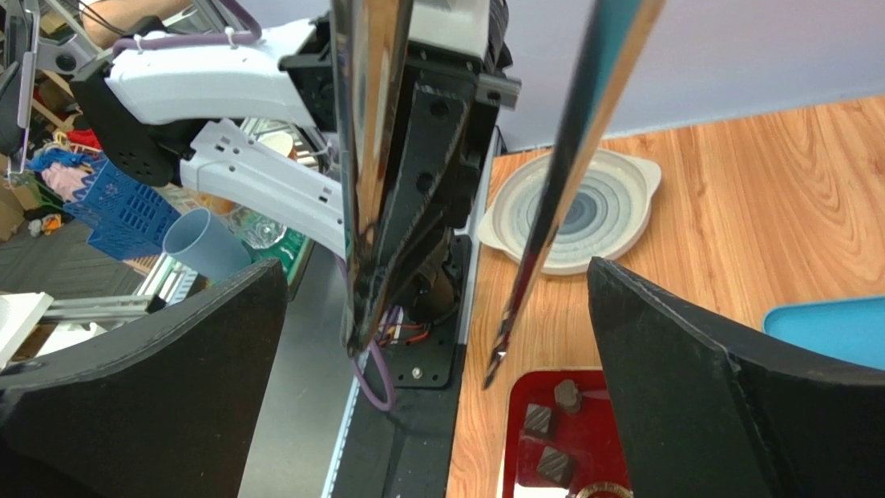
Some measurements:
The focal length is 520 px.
Input: The distance from the gripper fingertips to the red tray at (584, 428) is what? A rough figure will do.
Output: approximately 384 millimetres
